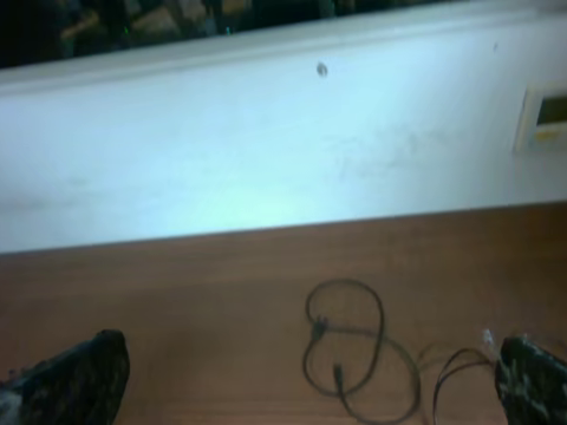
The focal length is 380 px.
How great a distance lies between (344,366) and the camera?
1.903ft

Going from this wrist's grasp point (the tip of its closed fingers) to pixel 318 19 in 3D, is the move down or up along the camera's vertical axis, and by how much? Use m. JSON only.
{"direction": "up", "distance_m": 0.350}

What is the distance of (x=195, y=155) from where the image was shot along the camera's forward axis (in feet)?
2.501

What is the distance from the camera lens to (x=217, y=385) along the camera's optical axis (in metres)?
0.600

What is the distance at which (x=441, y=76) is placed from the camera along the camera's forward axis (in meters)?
0.623

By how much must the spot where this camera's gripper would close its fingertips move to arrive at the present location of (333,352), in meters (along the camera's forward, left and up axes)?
(0.507, -0.072, -0.187)

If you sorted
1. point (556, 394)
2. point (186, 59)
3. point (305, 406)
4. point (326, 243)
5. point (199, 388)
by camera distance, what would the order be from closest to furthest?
1. point (556, 394)
2. point (305, 406)
3. point (199, 388)
4. point (186, 59)
5. point (326, 243)

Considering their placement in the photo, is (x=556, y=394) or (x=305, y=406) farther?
(x=305, y=406)

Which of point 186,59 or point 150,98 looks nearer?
point 186,59

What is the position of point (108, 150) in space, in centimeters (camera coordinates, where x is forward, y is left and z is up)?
(77.1, 33.8, 12.0)

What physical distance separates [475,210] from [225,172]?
0.531 metres

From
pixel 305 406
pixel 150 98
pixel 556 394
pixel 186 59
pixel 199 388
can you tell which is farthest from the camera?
pixel 150 98

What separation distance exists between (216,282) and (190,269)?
7.7cm

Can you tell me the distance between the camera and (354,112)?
2.224ft

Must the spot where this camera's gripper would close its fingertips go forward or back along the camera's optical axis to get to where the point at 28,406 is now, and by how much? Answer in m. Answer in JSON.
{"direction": "back", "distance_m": 0.028}

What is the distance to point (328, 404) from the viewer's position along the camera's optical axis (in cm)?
54.2

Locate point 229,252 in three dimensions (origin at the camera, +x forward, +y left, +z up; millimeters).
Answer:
(830, 112, -84)

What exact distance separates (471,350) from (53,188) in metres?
0.858

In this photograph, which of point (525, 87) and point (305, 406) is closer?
point (305, 406)

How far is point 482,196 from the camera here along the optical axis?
770 millimetres

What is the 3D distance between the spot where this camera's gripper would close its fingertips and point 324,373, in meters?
0.531

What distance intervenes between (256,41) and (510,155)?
51.5 cm

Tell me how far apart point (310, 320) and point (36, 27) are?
0.676m

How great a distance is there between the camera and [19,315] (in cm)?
79.9

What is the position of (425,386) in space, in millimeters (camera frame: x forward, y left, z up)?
(531, -204, -250)

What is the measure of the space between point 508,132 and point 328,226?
0.397 m

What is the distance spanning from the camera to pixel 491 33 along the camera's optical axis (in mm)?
574
